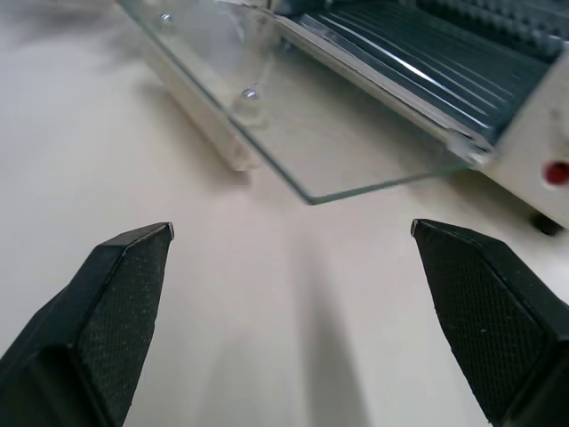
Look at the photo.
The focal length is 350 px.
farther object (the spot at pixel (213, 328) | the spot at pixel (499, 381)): spot at pixel (213, 328)
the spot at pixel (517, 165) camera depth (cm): 19.2
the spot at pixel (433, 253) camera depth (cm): 9.3
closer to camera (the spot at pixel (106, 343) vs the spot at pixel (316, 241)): spot at pixel (106, 343)
